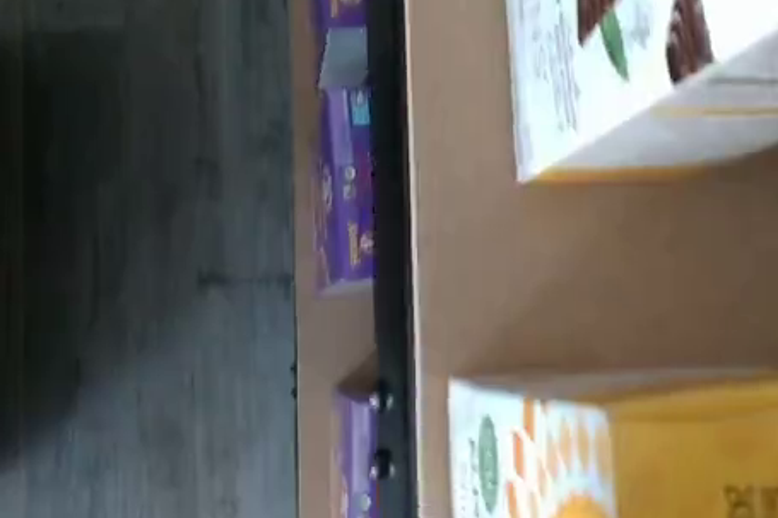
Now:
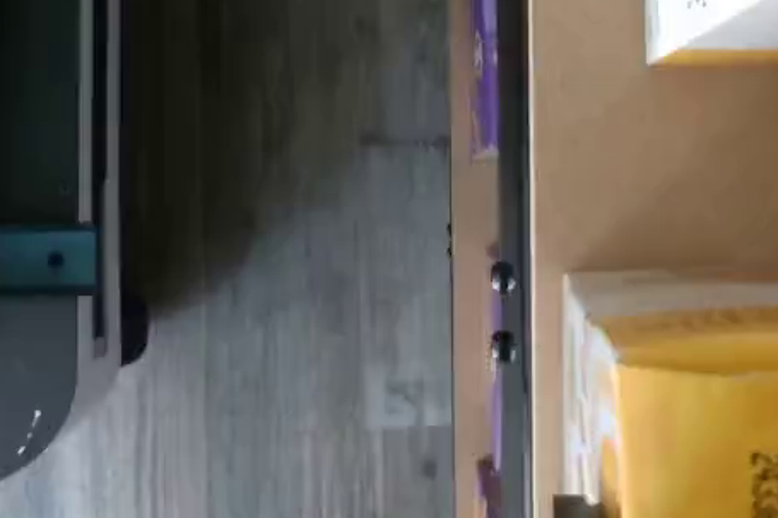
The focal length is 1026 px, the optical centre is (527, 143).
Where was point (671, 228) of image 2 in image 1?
[546, 332]
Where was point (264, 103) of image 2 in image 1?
[94, 246]
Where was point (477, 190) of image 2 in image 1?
[323, 327]
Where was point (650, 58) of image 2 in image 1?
[522, 178]
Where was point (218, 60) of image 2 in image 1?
[45, 203]
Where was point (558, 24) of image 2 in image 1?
[438, 149]
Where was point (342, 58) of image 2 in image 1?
[180, 198]
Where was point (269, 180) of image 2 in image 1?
[98, 327]
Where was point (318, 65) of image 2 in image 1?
[154, 206]
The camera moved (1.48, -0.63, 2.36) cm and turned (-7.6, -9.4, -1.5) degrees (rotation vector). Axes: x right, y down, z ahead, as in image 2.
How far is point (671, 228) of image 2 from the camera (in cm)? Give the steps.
Match in image 1: (546, 332)
Lens distortion: small
Without the rotation = (546, 332) rotated by (7.6, 9.4, 1.5) degrees = (712, 198)
Shift in x = 712 - 671 = 41 px
Pixels from centre = 712 - 527 = 185 px
Depth = (focal length * move right - pixels from centre * move ahead) / shift = (1026 * 1.48 - 185 * 2.36) / 41 = (1518.48 - 436.6) / 41 = 1081.88 / 41 = 26.4 cm
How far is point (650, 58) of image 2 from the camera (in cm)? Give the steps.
Match in image 1: (522, 178)
Lens distortion: small
Without the rotation = (522, 178) rotated by (7.6, 9.4, 1.5) degrees = (693, 43)
Shift in x = 693 - 650 = 43 px
Pixels from centre = 693 - 527 = 166 px
Depth = (focal length * move right - pixels from centre * move ahead) / shift = (1026 * 1.48 - 166 * 2.36) / 43 = (1518.48 - 391.76) / 43 = 1126.72 / 43 = 26.2 cm
